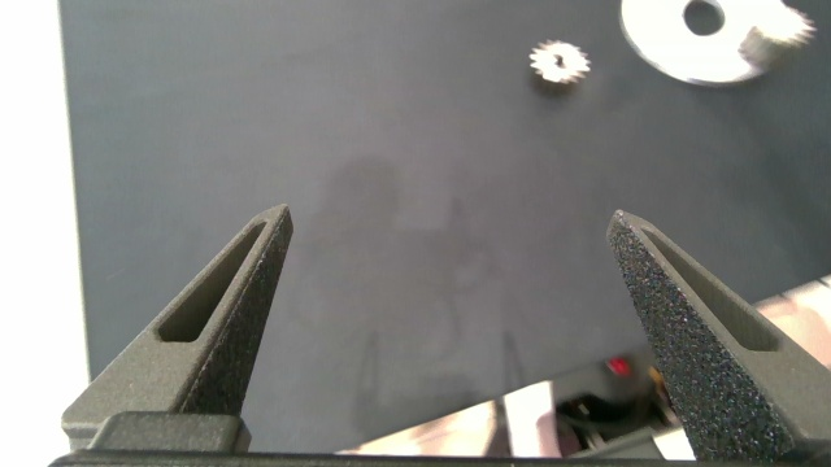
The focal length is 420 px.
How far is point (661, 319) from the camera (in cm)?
9.8
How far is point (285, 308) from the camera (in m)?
0.347
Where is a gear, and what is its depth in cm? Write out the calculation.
Location: (558, 59)
Endpoints: (531, 62), (588, 62)
Span in the image = 588 - 531 = 57 px
Physical span ~ 5.0 cm
Depth = focal length * physical span / span in the image = 420 * 5.0 / 57 = 36.8 cm
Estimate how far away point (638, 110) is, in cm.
38.3
